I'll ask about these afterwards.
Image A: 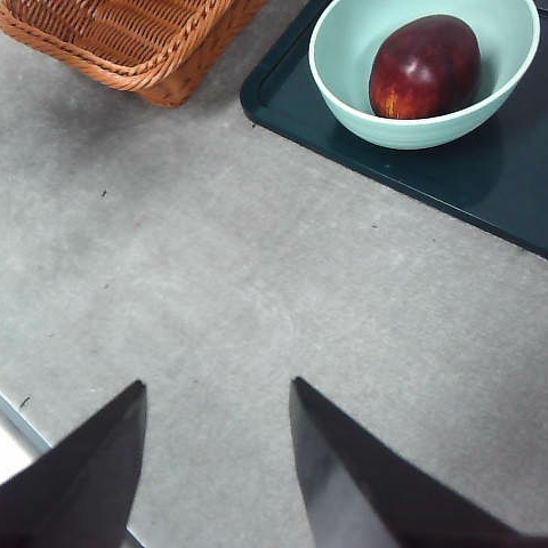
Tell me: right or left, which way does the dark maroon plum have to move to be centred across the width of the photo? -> left
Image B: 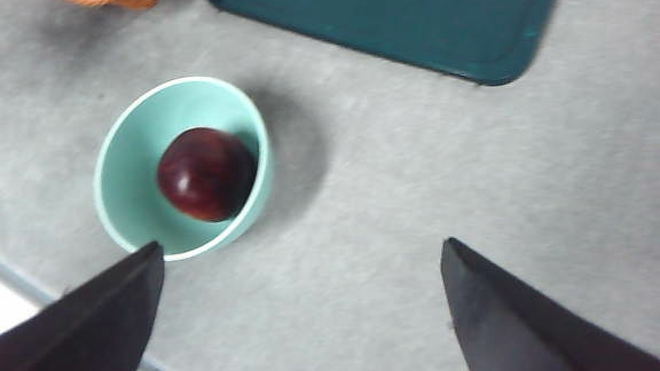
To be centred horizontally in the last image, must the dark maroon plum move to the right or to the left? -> right
